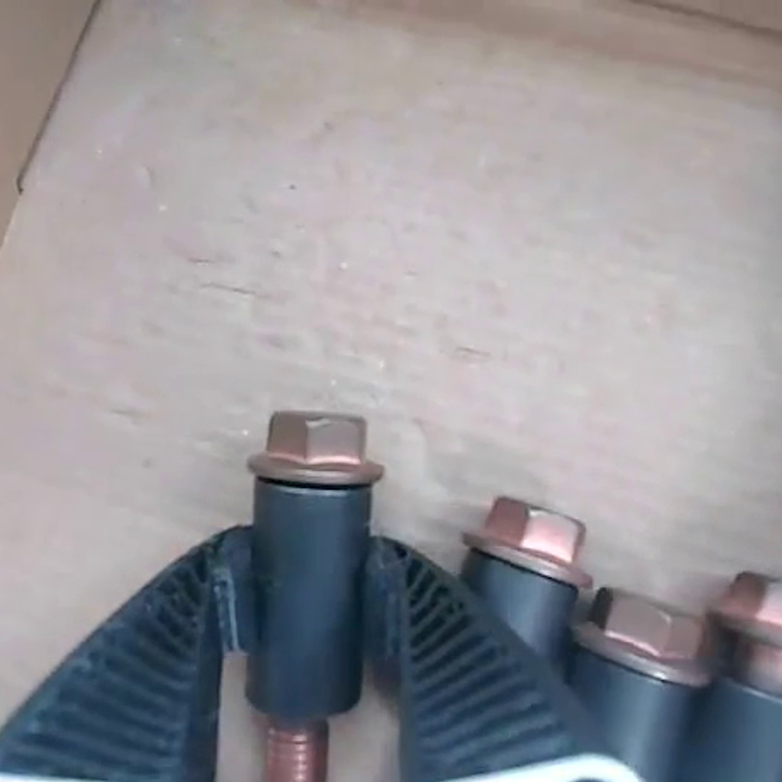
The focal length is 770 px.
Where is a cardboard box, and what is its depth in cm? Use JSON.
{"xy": [601, 248], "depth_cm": 14.5}
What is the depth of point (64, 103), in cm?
16.3
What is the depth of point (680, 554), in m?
0.14
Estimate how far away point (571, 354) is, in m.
0.14
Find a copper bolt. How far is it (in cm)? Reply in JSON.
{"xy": [536, 538], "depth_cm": 12.4}
